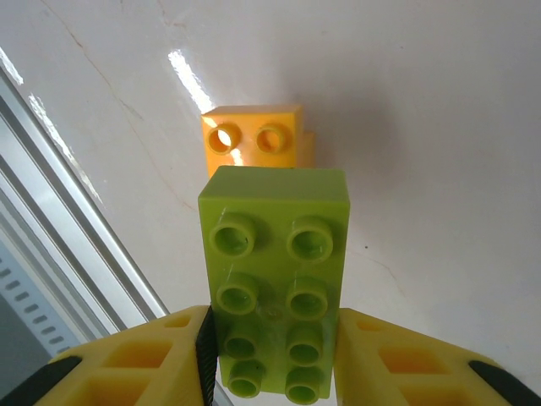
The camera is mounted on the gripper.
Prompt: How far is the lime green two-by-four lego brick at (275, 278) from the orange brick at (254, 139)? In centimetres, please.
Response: 5.4 centimetres

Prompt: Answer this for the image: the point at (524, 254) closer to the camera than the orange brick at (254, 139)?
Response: no

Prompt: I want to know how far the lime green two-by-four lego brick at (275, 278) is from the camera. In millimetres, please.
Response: 78 millimetres

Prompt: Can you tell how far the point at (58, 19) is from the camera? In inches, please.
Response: 6.9 inches

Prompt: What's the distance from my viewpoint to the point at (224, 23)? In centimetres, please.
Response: 15.6 centimetres

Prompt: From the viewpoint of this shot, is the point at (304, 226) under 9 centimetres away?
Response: yes

